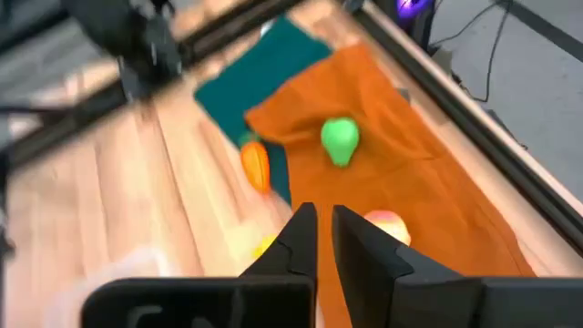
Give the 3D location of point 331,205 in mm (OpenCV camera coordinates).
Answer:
(54, 50, 384)

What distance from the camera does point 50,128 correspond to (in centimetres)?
58.4

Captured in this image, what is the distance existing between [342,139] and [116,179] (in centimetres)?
39.3

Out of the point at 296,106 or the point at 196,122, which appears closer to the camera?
the point at 296,106

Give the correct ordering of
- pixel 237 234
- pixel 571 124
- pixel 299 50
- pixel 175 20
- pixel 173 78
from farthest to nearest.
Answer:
pixel 571 124 → pixel 175 20 → pixel 173 78 → pixel 299 50 → pixel 237 234

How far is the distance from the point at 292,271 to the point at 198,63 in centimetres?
58.4

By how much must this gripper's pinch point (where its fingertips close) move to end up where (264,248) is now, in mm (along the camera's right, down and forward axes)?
(-40, 79, 246)

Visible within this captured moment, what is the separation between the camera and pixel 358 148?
1.308 ft

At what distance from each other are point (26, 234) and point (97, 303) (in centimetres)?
64.7

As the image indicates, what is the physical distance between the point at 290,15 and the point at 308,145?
285 millimetres

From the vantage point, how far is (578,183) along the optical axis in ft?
3.413

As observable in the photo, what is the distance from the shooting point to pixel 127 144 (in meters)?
0.535

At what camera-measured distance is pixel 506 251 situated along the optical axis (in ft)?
1.021

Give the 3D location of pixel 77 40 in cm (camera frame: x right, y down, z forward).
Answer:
(-52.0, -31.0, 72.1)

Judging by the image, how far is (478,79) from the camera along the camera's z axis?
4.236 feet

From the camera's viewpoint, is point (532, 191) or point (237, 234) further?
point (237, 234)

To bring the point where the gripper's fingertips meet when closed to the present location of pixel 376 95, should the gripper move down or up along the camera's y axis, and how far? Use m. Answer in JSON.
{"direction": "up", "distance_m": 0.122}

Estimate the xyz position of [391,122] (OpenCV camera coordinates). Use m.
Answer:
(0.139, -0.060, 0.404)

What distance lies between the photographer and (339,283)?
347 millimetres

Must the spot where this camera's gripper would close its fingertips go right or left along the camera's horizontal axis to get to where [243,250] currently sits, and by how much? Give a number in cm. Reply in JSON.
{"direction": "left", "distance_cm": 7.2}

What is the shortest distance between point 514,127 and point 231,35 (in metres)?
1.180

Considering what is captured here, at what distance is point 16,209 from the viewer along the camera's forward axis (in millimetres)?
540

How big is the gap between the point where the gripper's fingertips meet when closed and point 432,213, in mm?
282

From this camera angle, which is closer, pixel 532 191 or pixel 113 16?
pixel 532 191

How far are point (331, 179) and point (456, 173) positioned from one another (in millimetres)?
154

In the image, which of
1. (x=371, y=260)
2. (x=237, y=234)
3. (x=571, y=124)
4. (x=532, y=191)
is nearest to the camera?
(x=371, y=260)

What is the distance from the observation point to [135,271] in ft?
1.402
